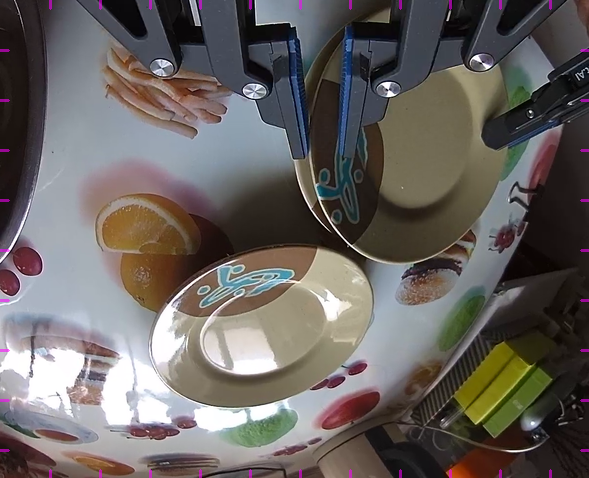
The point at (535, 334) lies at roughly 0.478 metres from the camera.
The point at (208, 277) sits 0.140 metres from the camera.
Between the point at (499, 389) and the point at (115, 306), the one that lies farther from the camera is the point at (499, 389).
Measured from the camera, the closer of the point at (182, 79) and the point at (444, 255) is the point at (182, 79).
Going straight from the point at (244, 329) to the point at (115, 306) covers 0.081 metres.
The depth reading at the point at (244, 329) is 0.181 metres.
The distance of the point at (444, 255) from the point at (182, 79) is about 0.239 metres.
